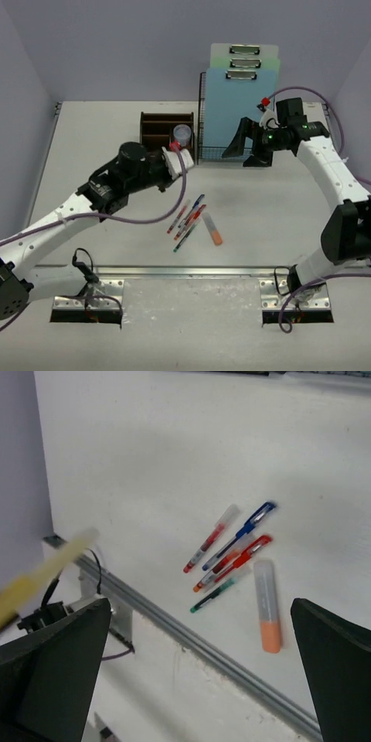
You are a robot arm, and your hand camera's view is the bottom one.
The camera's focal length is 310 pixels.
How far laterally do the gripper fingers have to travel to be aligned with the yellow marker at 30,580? left by 12.9 centimetres
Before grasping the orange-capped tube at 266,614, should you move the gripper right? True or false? true
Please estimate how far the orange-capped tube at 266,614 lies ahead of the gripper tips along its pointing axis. around 11.8 centimetres
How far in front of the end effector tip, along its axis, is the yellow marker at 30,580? around 6.0 centimetres
